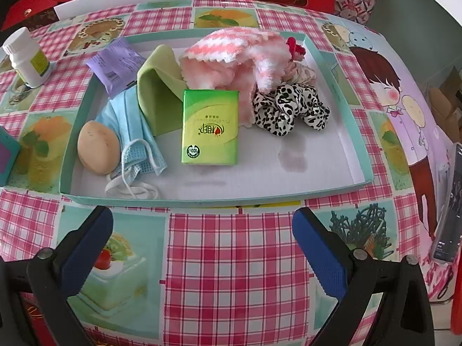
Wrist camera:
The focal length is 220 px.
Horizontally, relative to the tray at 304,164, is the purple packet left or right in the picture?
left
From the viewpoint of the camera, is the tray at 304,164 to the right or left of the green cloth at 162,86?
right
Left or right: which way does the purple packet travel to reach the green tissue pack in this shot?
right
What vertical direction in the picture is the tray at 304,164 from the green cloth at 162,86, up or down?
down
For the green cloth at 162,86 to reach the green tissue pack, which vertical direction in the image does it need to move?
down
